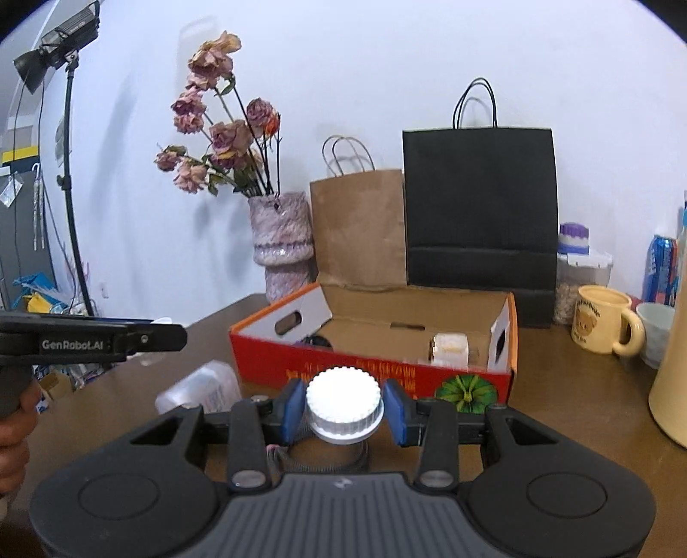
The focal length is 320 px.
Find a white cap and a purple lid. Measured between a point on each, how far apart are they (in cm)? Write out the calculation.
White cap: at (344, 398), depth ≈ 12.3 cm
Purple lid: at (571, 229), depth ≈ 40.2 cm
Gap across the image ≈ 39.6 cm
Depth gap = 40.2 − 12.3 = 27.9 cm
Total distance = √(gap across the image² + depth gap²) = √(39.6² + 27.9²) = 48.4 cm
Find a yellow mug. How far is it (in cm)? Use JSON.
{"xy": [602, 310], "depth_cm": 33.9}
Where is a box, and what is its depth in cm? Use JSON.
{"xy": [378, 332], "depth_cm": 51.3}
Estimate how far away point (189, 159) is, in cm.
55.2
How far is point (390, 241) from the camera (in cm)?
57.5
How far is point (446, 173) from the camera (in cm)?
45.5
